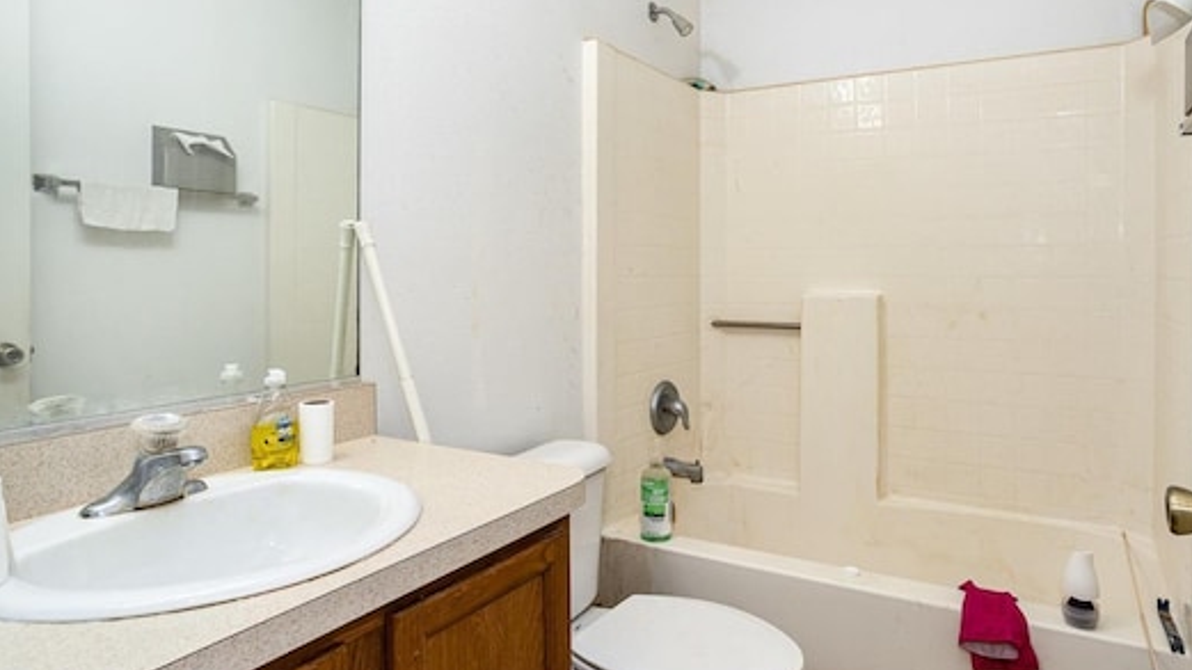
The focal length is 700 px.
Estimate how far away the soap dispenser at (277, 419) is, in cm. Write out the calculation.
Edge pixels: (269, 367), (275, 469)
Physical size: about 16.2 cm
Size in the image = sqrt((275 - 269)^2 + (469 - 367)^2) = 102 px
Distance from the camera = focal length * physical size / size in the image = 700 * 16.2 / 102 = 111.2 cm
